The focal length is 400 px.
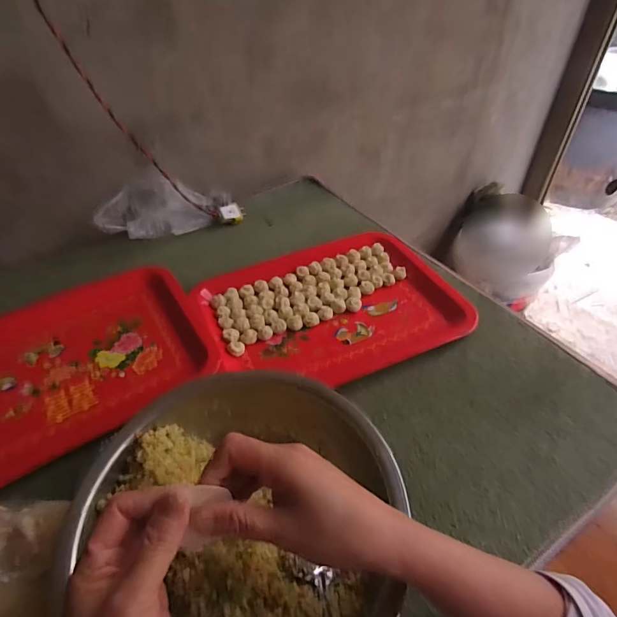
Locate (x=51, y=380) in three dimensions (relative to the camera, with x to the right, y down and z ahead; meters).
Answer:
(-0.335, 0.094, 0.527)

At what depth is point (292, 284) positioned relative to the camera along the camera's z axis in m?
0.642

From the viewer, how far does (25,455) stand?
0.450 metres

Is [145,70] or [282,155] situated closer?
[145,70]

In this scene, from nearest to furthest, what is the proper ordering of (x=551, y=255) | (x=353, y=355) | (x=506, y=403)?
(x=506, y=403) < (x=353, y=355) < (x=551, y=255)

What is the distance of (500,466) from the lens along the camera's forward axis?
43.7cm

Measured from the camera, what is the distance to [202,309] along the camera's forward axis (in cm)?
60.3

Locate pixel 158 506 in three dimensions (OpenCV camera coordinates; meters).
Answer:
(-0.090, 0.119, 0.242)

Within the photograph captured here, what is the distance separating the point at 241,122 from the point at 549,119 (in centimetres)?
110.8

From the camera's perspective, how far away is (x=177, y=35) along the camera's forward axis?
0.647m

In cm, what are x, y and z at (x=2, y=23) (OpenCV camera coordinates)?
(-39.7, -37.0, 52.4)

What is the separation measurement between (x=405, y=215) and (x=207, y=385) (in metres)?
0.957

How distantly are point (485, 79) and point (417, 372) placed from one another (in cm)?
95.1

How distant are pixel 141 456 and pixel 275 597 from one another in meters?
0.172

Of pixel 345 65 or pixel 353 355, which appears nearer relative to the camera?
pixel 353 355

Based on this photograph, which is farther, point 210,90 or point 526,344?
point 210,90

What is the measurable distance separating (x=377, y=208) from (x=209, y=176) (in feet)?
1.683

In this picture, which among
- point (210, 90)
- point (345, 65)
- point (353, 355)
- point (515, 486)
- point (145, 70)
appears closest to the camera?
point (515, 486)

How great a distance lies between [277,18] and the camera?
0.722 metres

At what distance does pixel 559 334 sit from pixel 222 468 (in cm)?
154.2

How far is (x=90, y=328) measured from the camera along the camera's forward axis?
58.4cm

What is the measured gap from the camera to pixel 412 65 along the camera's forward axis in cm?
93.6

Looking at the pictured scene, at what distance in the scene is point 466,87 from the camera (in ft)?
3.470
